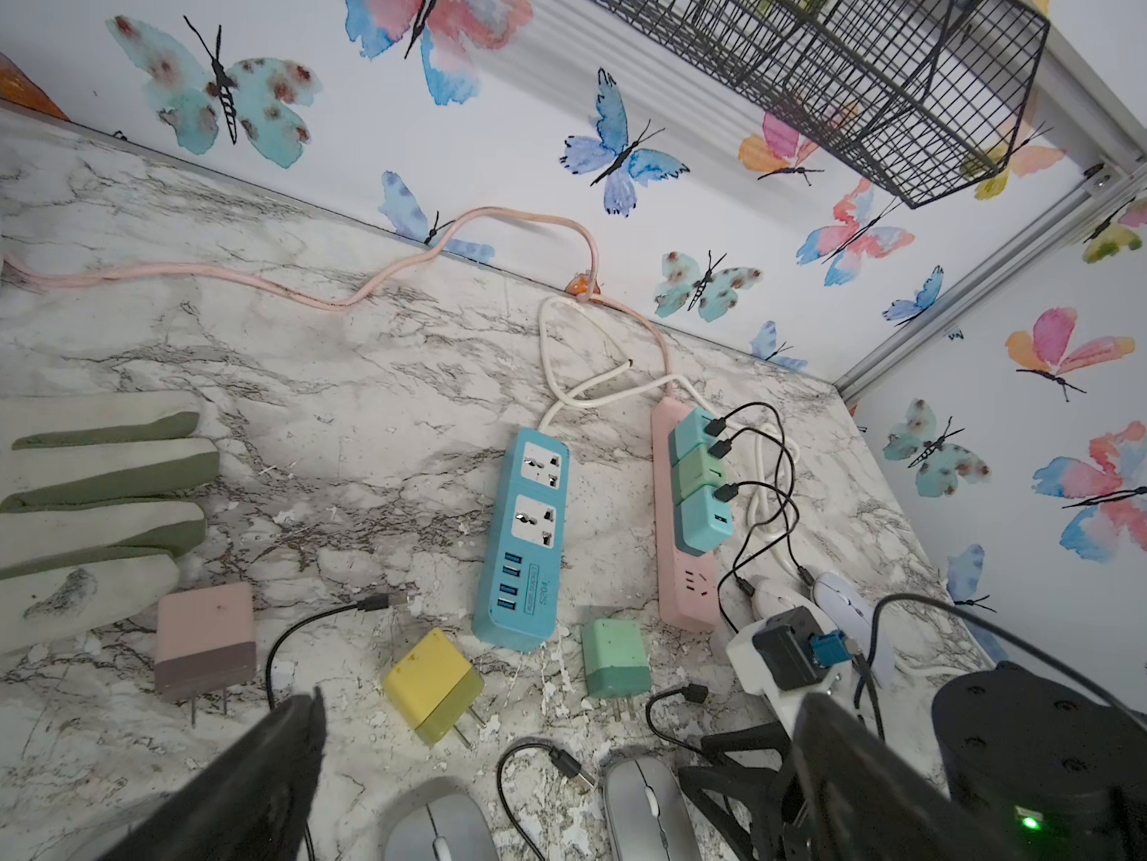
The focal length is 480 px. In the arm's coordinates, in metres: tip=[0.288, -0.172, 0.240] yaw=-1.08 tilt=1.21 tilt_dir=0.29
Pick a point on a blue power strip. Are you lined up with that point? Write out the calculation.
Blue power strip: pixel (522, 536)
Going straight down, the gripper lands at: (350, 808)
Error right in the image ≈ 0.077 m
Error up in the image ≈ 0.149 m
Image right, in the arm's axes = (cos(yaw), sin(yaw)) = (cos(-1.08), sin(-1.08)) = (0.471, -0.882)
Image up, in the arm's axes = (-sin(yaw), cos(yaw)) = (0.882, 0.471)
Move = error right × image right + error up × image up = 0.077 × (0.471, -0.882) + 0.149 × (0.882, 0.471) = (0.168, 0.002) m
Target = tip + move = (0.288, -0.172) + (0.168, 0.002) = (0.456, -0.170) m
Length of the move = √(0.168² + 0.002²) = 0.168 m
Lined up (within 0.02 m)? 0.168 ≥ 0.02, so no
